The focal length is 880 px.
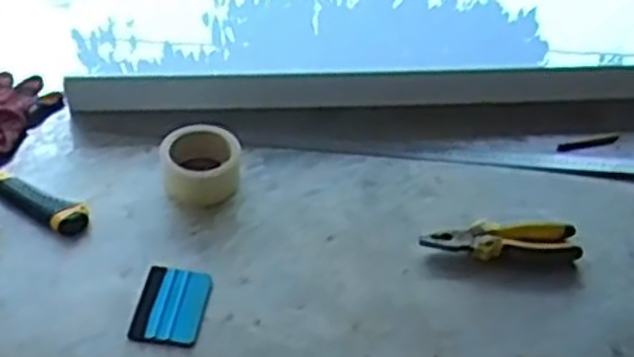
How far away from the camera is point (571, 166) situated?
3.834ft

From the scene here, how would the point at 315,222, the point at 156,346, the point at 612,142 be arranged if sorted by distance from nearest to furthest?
the point at 156,346 → the point at 315,222 → the point at 612,142

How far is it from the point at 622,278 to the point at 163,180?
1.850 feet

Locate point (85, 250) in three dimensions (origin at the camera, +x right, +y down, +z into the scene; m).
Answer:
(-0.266, 0.083, 1.018)

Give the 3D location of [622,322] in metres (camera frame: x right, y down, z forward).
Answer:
(0.343, 0.162, 0.976)

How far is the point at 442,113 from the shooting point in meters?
1.22

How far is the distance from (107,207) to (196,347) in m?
0.23

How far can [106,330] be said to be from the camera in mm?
937

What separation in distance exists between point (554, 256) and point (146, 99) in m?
0.57

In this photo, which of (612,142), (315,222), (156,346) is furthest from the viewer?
(612,142)

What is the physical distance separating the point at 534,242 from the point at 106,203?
51.6 cm

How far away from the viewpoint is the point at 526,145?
3.879 ft

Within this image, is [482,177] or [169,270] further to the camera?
[482,177]

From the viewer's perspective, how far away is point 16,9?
4.291 ft

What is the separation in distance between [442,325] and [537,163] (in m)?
0.32

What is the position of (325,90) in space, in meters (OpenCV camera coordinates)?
(0.012, -0.121, 1.203)

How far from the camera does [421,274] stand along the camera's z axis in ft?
3.31

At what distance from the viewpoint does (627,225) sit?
1085mm

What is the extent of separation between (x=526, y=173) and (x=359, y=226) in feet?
0.82

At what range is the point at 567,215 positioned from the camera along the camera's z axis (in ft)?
3.54

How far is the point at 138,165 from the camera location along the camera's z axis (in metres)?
1.11

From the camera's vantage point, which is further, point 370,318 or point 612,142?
point 612,142
